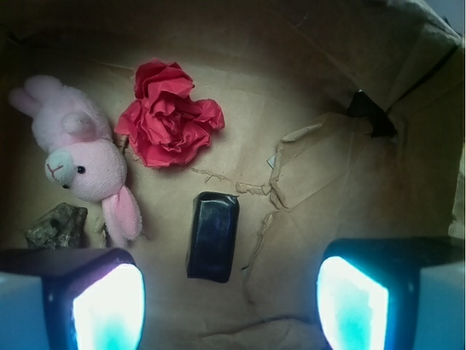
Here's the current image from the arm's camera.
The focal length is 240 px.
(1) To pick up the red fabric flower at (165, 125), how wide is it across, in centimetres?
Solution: around 5 cm
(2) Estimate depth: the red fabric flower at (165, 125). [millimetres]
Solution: around 127 mm
